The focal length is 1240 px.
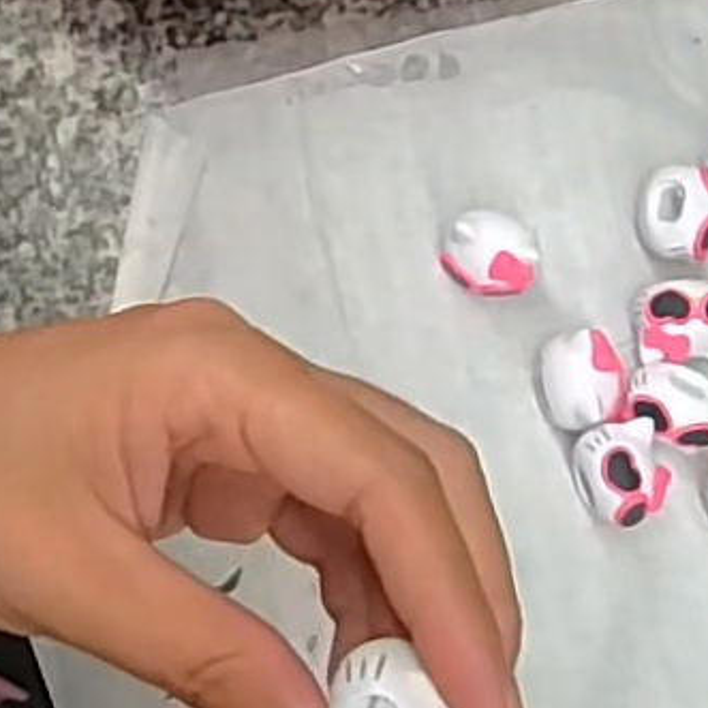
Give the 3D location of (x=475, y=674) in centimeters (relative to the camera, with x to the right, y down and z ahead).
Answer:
(1.7, 4.4, 17.5)

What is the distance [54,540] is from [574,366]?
168 mm

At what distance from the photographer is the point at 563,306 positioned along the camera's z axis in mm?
343

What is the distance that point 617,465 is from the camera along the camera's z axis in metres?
0.312

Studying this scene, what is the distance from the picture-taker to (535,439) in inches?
13.15

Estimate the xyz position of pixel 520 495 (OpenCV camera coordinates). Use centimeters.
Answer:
(4.4, 3.7, 33.3)

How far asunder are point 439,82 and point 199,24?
2.82 inches

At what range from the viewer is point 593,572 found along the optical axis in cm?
32.9

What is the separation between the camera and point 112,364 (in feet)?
0.622

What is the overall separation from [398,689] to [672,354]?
16.9 centimetres

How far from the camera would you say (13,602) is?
191 millimetres

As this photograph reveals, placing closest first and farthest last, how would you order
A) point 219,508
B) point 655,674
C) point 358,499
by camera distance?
1. point 358,499
2. point 219,508
3. point 655,674

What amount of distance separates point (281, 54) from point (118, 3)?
1.98 inches

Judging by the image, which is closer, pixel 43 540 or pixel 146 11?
pixel 43 540

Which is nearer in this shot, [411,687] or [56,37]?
[411,687]

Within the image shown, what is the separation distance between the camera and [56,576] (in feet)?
0.620

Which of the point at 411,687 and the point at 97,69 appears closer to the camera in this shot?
the point at 411,687

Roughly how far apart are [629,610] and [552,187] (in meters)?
0.116

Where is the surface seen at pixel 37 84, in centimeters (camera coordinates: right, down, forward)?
(-9.1, -7.7, 35.0)

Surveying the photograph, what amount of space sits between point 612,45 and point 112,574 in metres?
0.230

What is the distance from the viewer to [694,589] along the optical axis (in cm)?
33.1

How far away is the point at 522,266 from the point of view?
32.4 cm

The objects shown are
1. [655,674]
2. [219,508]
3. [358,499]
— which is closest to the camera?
[358,499]
